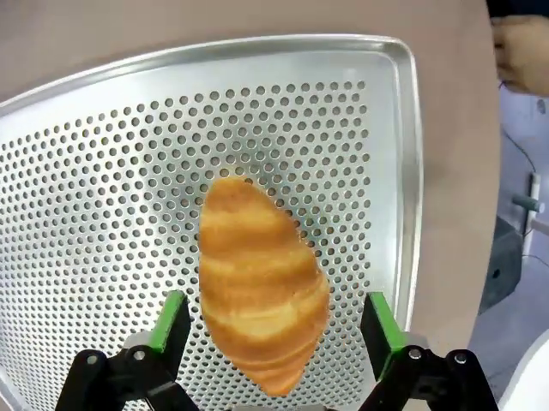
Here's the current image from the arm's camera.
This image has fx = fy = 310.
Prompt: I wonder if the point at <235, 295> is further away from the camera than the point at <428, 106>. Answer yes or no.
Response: no

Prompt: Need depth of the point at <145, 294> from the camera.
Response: roughly 182 mm

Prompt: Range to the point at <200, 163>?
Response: roughly 165 mm

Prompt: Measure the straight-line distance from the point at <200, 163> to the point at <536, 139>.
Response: roughly 1711 mm

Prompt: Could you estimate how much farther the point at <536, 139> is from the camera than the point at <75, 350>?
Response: roughly 950 mm

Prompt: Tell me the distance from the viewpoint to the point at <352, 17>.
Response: roughly 150 mm

